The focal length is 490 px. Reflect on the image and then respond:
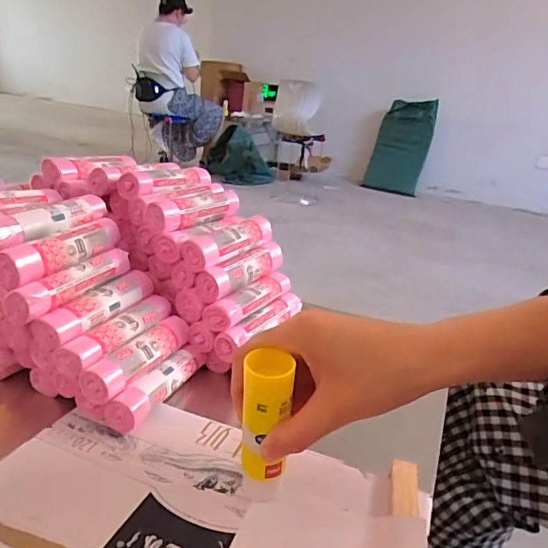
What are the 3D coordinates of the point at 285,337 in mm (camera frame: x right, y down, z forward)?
(7, 38, 285)

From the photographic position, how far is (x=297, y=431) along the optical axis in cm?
26.9

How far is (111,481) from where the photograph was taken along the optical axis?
310mm

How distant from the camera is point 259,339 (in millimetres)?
294

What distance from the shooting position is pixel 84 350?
1.183ft

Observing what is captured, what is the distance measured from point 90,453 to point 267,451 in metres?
0.141

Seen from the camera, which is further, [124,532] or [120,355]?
[120,355]

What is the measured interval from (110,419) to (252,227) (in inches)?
9.44

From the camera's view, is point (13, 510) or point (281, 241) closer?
point (13, 510)

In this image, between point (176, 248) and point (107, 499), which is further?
point (176, 248)

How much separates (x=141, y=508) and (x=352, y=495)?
0.467 ft

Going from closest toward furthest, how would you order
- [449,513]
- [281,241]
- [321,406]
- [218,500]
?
[321,406] < [218,500] < [449,513] < [281,241]

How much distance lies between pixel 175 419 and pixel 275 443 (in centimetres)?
13.5

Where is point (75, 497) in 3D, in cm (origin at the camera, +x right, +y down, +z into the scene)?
(-12.6, 14.2, 29.0)

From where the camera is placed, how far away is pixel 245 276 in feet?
1.552

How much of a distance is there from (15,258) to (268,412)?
0.749ft

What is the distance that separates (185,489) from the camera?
0.313 m

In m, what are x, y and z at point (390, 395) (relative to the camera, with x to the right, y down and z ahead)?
(0.064, 0.067, 0.268)

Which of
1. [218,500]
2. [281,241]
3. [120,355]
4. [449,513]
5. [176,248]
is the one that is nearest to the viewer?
[218,500]

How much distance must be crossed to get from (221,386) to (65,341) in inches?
6.06

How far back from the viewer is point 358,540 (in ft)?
0.950

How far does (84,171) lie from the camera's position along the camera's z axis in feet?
1.741

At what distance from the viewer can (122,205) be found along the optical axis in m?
0.487
